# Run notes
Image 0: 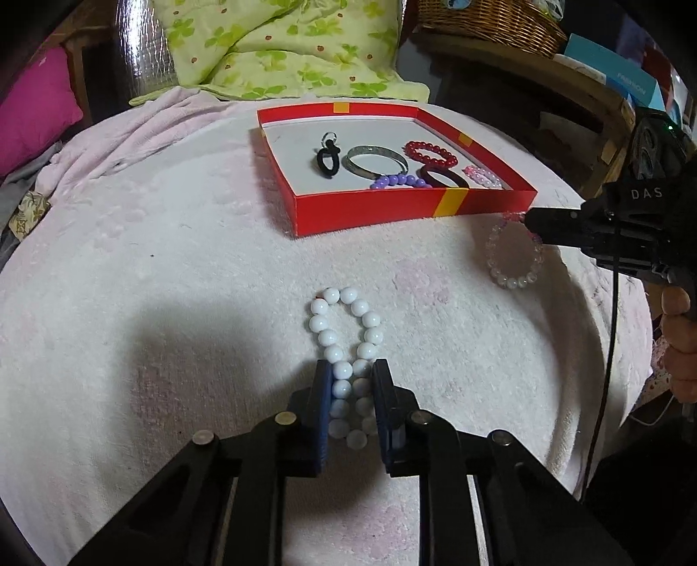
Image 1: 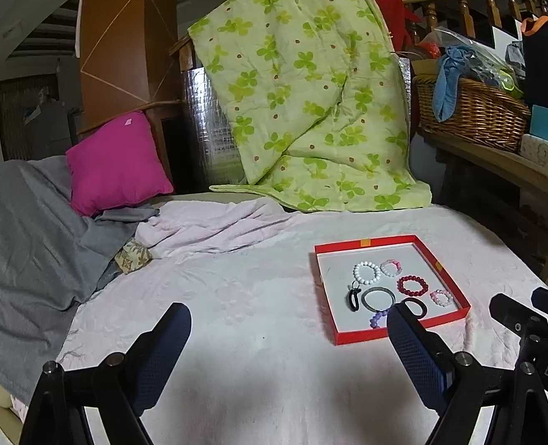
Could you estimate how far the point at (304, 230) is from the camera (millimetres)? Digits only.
731
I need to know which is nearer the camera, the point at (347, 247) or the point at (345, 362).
point at (345, 362)
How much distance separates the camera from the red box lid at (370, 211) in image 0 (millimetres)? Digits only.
178
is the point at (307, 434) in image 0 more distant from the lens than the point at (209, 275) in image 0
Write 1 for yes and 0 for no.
0
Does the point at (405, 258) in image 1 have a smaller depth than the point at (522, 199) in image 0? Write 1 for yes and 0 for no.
0
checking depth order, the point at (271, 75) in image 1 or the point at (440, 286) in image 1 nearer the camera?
point at (440, 286) in image 1
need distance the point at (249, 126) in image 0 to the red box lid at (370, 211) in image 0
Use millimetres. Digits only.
315
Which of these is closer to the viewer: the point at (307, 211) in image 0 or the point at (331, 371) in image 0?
point at (331, 371) in image 0
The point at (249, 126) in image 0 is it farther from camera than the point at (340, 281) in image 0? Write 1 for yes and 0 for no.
1
